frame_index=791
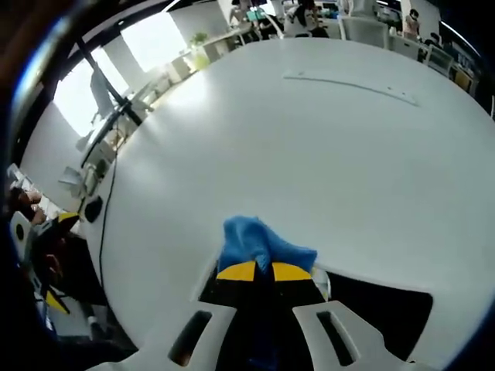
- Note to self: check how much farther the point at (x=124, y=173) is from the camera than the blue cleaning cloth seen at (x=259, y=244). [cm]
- 19.0 cm
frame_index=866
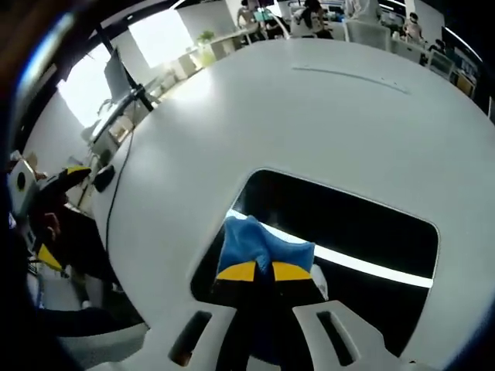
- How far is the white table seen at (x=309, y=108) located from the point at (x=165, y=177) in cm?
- 25.1 cm
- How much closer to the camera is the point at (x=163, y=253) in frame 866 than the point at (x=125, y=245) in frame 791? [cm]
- 2.8 cm
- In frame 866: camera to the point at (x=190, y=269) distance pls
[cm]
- 14.6 cm
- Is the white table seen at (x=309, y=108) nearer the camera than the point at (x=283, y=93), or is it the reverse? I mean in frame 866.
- the white table seen at (x=309, y=108)
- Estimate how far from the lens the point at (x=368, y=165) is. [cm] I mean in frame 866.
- 15.2 cm
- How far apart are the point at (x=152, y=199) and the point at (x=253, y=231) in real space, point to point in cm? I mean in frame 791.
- 19.1 cm
